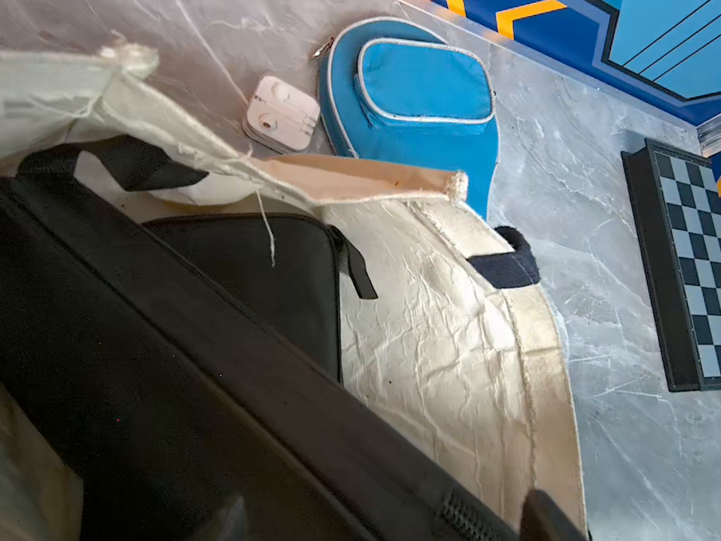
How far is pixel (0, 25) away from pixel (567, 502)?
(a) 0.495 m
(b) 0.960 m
a

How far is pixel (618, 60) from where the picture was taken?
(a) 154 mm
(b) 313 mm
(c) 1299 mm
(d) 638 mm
d

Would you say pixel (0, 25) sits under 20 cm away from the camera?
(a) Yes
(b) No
b

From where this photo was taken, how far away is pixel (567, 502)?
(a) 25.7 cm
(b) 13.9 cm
a

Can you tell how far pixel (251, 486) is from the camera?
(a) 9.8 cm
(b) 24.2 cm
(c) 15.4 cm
c

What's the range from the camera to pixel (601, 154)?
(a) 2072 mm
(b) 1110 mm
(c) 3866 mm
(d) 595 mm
d

